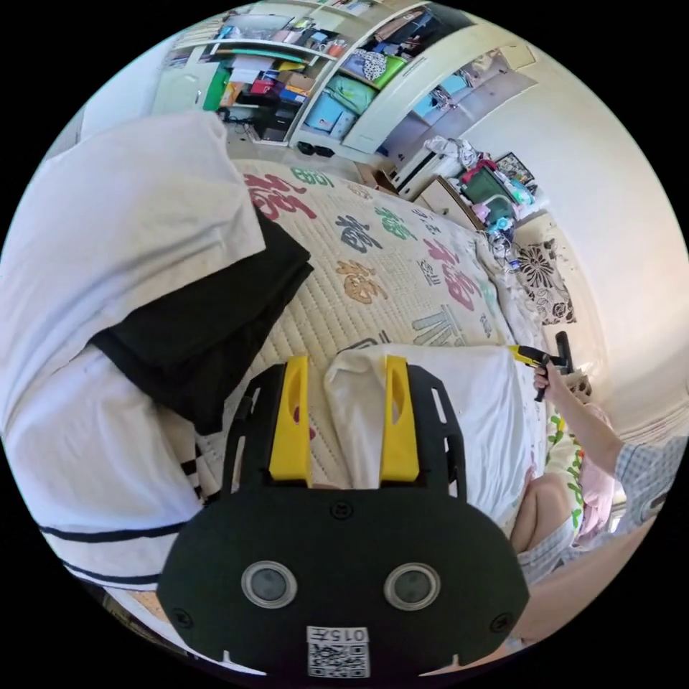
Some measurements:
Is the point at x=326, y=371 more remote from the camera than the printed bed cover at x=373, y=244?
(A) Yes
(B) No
B
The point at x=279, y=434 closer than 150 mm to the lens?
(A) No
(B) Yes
B
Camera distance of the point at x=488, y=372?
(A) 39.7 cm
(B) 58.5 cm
A
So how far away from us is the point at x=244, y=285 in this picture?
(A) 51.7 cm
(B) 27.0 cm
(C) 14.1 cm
C
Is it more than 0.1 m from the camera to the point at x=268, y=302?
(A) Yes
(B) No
A
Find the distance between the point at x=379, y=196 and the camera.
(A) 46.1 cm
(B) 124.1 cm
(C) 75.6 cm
A
